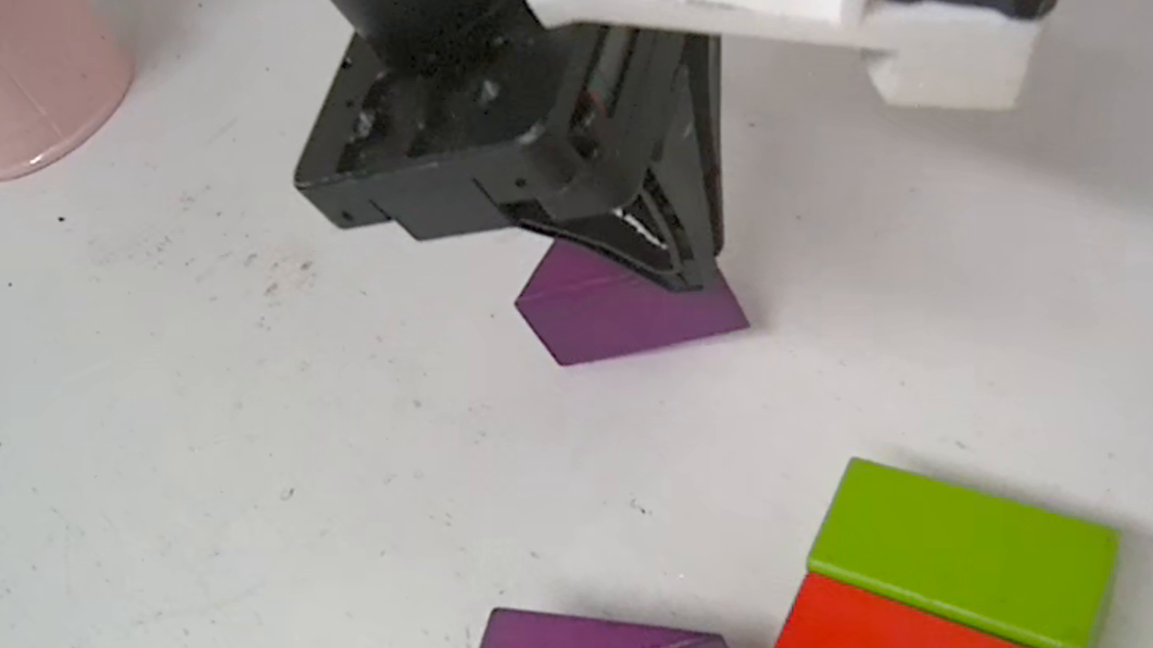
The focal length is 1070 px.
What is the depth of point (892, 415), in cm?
28.9
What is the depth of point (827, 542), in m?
0.24
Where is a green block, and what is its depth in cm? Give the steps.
Position in the image: (941, 547)
Endpoints: (831, 509), (1104, 600)
Apparent size = √((1104 - 831)² + (600 - 509)²) = 288 px
Physical size ≈ 5.9 cm
Depth = focal length × physical size / apparent size = 1070 × 5.9 / 288 = 21.9 cm
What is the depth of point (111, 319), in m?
0.41
